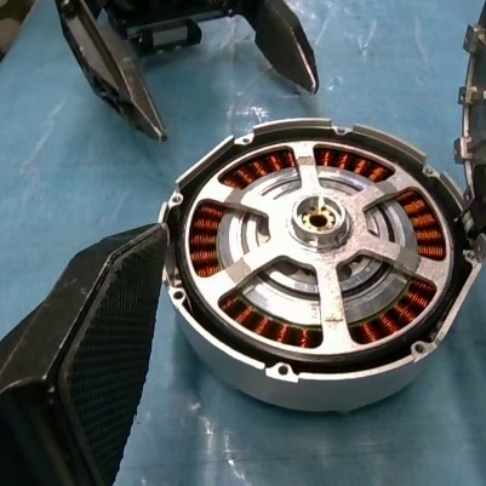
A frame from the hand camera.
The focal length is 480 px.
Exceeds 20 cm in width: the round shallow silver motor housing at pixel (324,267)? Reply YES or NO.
NO

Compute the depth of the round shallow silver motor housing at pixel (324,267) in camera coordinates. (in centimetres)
13.2 cm

